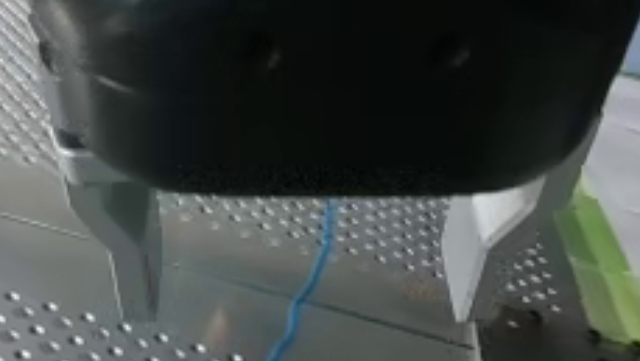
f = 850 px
Prompt: Tell me the distance between the surface at (317,219) and the surface at (387,244). (Unit: inches) Number only.
Response: 2.0

Prompt: Are the camera and the surface at (635,222) separated by more than 14 inches? Reply YES or NO.
Response: YES

Prompt: At what distance from the camera does the surface at (398,219) appear (inches)? Number only.
Response: 24.4

Prompt: camera distance: the surface at (51,155) less than the surface at (115,312)? Reply YES or NO.
Response: NO

Prompt: Which one's further back, the surface at (317,219) or the surface at (350,306)?
Response: surface at (317,219)

Prompt: Where along the depth axis is the surface at (387,244), counting from the camera (inches)? Number only.
Response: 22.9

Prompt: Tell me how far it is between the surface at (115,312) and the surface at (350,306). (Unit: inches) Number only.
Response: 5.7

Prompt: The surface at (635,222) is how far from the surface at (51,155) (inches)? Number only.
Response: 18.8

